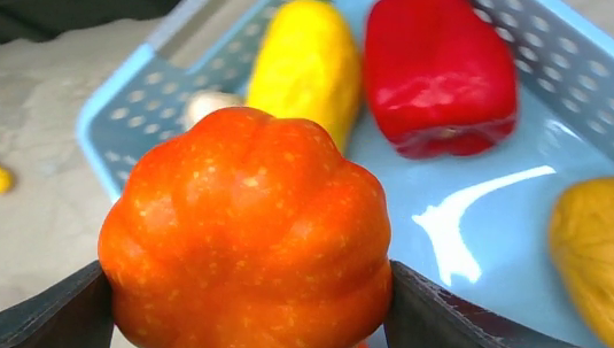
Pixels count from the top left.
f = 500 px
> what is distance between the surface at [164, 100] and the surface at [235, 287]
20.5 centimetres
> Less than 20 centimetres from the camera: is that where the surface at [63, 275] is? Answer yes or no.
no
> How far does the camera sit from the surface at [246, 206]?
10.9 centimetres
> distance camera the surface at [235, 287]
11.5 centimetres
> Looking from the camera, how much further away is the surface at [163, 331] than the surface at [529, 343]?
3.4 centimetres
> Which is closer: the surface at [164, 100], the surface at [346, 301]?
the surface at [346, 301]
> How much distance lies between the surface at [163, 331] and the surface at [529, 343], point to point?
7.8 centimetres
